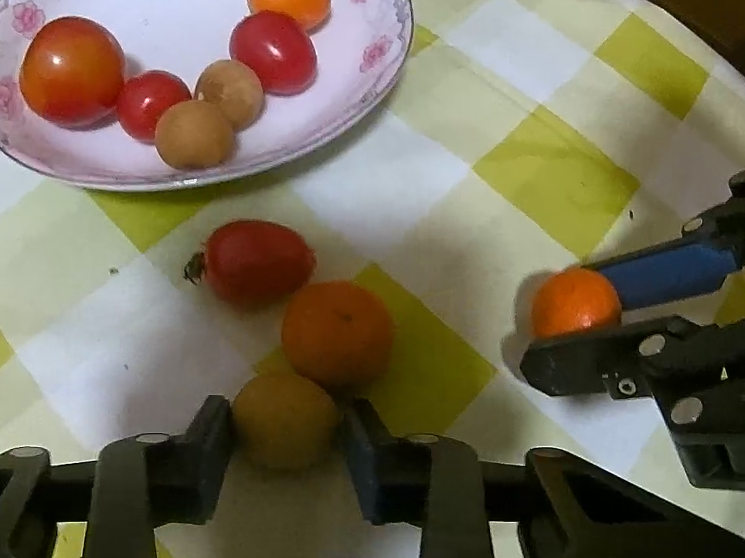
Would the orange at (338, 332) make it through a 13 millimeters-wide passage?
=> nope
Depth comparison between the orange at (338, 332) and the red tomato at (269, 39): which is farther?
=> the red tomato
